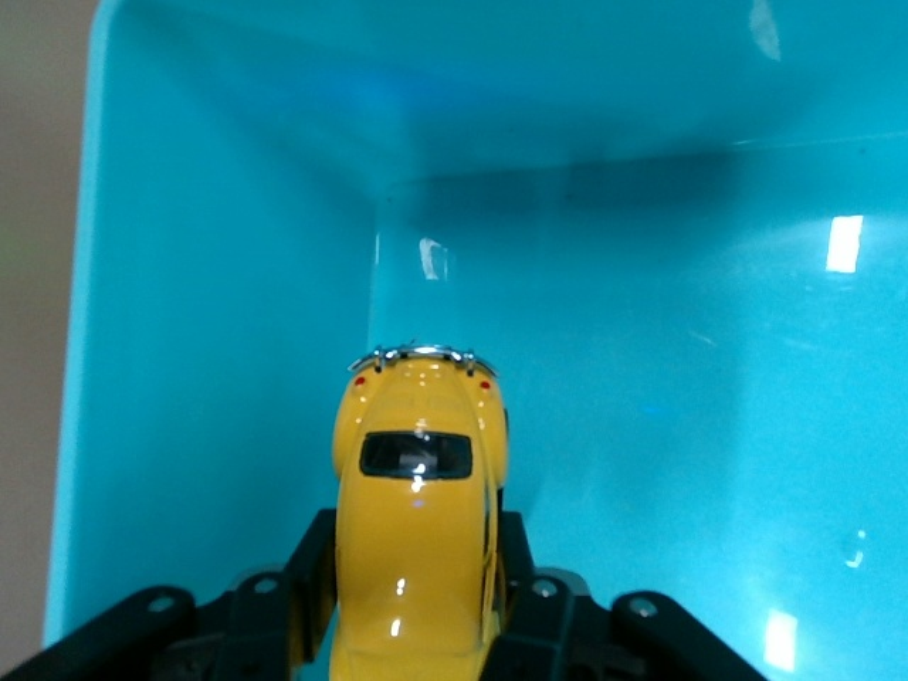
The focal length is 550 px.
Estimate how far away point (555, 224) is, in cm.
17.9
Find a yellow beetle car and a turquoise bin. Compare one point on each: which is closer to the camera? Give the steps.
Yellow beetle car: at (420, 429), depth ≈ 13.5 cm
Turquoise bin: at (701, 407), depth ≈ 16.1 cm
Depths: 13.5 < 16.1
Closer: yellow beetle car
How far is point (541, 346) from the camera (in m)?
0.178
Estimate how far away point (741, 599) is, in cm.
15.4
